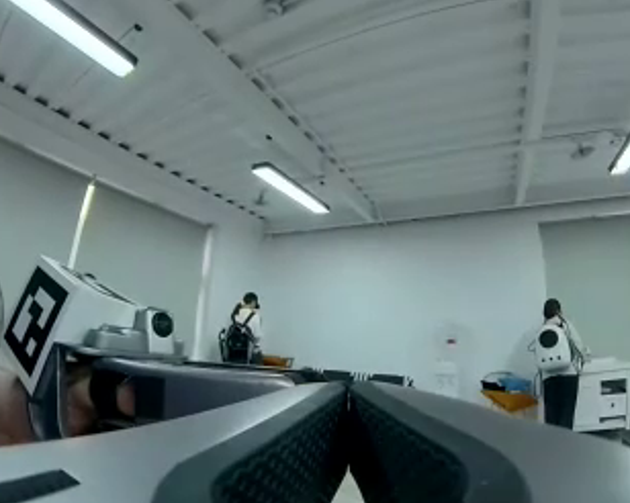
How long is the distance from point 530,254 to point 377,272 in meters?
1.96

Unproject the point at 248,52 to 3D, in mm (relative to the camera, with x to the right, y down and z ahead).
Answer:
(-454, -1263, 1748)

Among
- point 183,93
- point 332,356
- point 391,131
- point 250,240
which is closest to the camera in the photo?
point 183,93

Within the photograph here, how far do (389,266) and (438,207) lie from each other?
1007mm

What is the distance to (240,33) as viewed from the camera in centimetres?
160.7

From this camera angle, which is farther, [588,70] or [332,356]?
[332,356]

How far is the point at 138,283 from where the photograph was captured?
3413 mm

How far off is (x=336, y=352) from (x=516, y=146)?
327.0cm

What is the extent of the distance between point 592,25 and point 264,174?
2583 mm

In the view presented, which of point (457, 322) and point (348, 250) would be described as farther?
point (348, 250)

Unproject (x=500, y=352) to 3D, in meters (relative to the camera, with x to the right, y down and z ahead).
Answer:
(2.086, 1.197, 3.078)

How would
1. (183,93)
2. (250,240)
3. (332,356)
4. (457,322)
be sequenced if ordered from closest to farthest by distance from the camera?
1. (183,93)
2. (457,322)
3. (332,356)
4. (250,240)

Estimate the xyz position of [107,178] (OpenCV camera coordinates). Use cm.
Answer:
(-223.5, -74.2, 298.5)

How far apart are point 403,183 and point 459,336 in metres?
1.88

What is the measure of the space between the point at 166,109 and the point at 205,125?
1.191 ft

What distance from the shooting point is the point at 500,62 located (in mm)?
1545

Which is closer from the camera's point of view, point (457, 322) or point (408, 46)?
point (408, 46)

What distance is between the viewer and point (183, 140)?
9.259 ft

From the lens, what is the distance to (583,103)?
5.504 ft

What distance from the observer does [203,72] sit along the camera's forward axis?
173.6cm

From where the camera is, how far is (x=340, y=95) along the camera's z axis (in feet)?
6.81

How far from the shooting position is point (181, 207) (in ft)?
12.36

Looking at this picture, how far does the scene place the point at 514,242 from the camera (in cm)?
326.2
